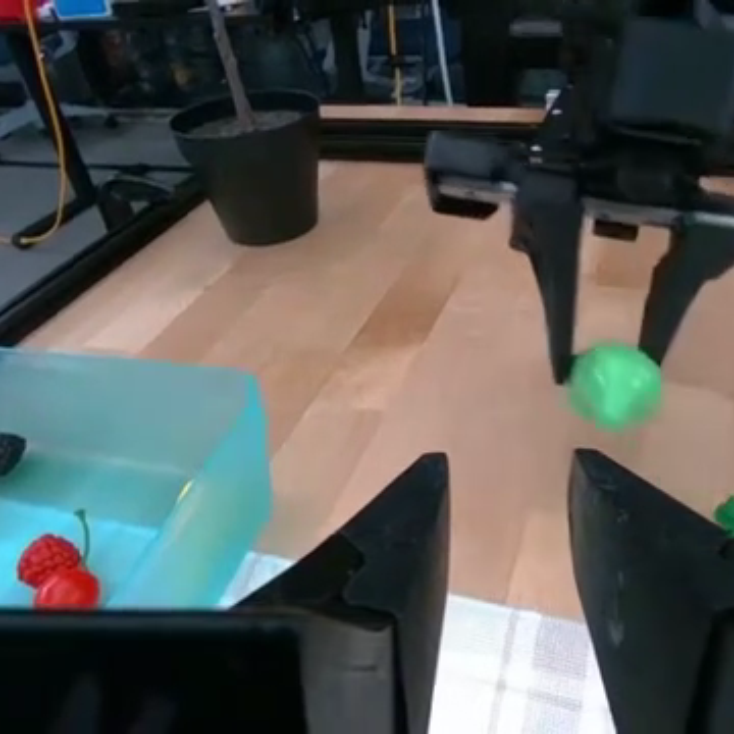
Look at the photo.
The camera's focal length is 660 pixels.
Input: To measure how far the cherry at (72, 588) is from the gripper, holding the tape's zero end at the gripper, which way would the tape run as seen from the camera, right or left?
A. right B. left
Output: B. left
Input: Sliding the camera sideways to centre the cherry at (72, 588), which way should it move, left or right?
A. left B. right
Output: A. left
